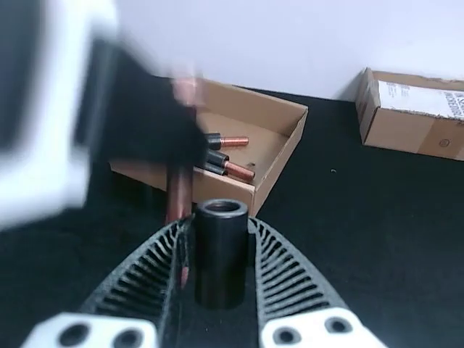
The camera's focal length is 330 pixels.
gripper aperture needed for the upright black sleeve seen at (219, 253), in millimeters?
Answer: I'd estimate 21 millimeters.
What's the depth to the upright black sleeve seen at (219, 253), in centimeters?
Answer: Roughly 12.3 centimeters from the viewpoint.
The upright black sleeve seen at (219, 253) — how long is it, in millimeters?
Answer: around 44 millimeters
